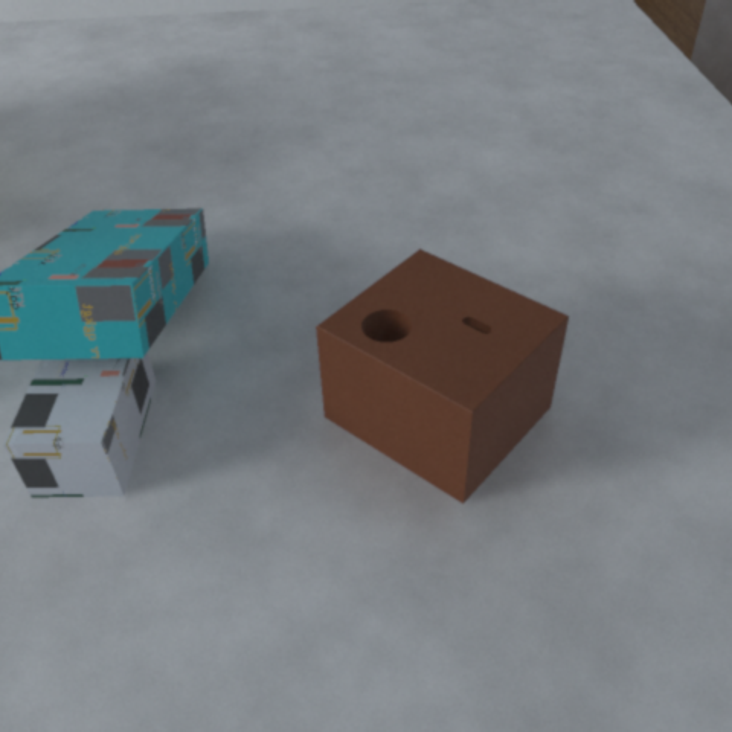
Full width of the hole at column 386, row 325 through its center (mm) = 24
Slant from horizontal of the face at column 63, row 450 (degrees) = 88
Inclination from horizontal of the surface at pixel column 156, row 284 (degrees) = 90
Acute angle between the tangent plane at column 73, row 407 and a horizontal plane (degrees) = 0
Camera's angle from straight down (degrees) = 46
